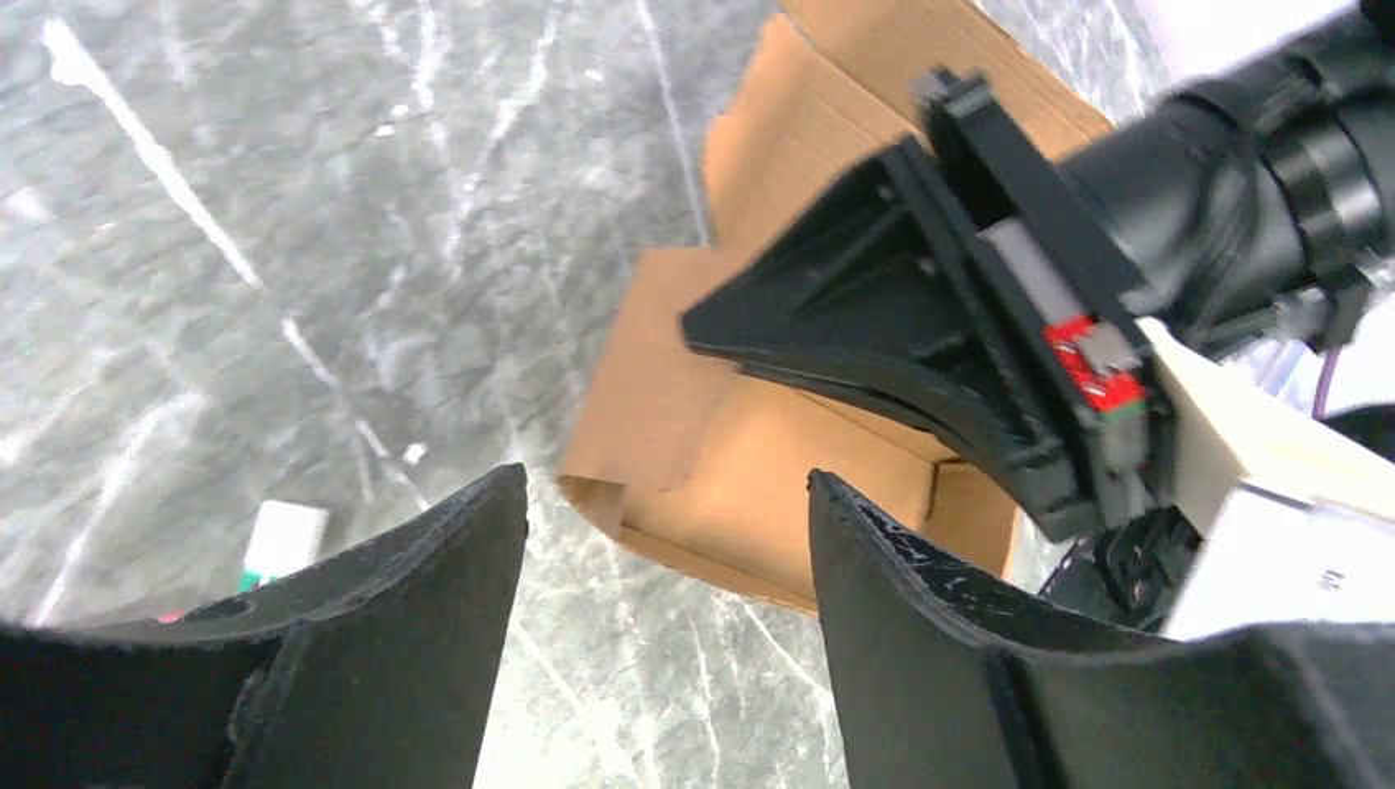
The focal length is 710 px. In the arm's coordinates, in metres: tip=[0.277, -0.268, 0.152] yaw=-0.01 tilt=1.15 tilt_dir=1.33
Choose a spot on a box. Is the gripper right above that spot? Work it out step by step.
Box: at (773, 493)
Spot straight below the gripper: (512, 507)
Error right in the image ≈ 0.114 m
Error up in the image ≈ 0.009 m
Image right, in the arm's axes = (cos(yaw), sin(yaw)) = (cos(-0.01), sin(-0.01)) = (1.000, -0.010)
Image up, in the arm's axes = (-sin(yaw), cos(yaw)) = (0.010, 1.000)
Move = error right × image right + error up × image up = 0.114 × (1.000, -0.010) + 0.009 × (0.010, 1.000) = (0.114, 0.008) m
Target = tip + move = (0.277, -0.268) + (0.114, 0.008) = (0.391, -0.260) m
Length of the move = √(0.114² + 0.008²) = 0.114 m
Lined up (within 0.02 m)? 0.114 ≥ 0.02, so no
